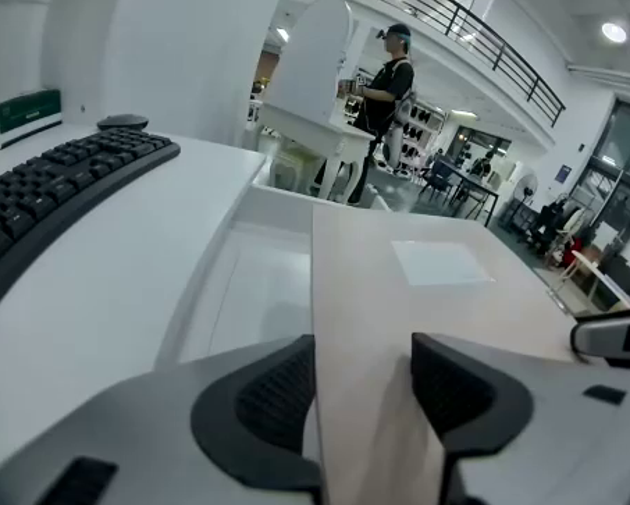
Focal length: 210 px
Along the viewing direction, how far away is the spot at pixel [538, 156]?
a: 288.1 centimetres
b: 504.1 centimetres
a

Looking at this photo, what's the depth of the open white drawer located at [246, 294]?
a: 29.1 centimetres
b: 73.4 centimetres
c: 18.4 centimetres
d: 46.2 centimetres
a

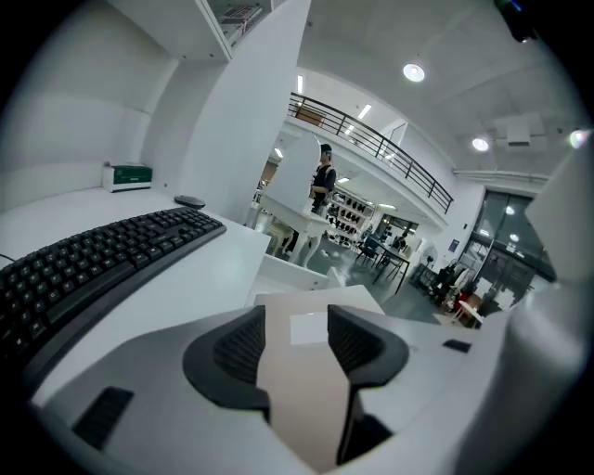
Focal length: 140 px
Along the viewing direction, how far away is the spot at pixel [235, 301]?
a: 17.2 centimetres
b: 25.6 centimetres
a

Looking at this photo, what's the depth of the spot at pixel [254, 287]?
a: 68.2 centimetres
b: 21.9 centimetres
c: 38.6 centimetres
c

